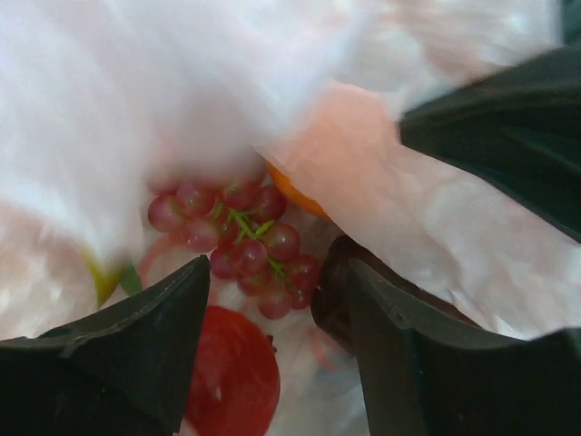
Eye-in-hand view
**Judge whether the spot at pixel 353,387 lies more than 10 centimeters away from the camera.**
Yes.

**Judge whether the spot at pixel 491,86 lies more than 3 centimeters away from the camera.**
Yes.

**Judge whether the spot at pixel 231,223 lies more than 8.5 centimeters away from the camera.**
Yes.

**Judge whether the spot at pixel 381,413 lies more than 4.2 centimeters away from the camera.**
Yes.

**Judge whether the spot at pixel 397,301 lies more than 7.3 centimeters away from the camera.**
Yes.

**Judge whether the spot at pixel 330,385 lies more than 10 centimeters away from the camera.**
Yes.

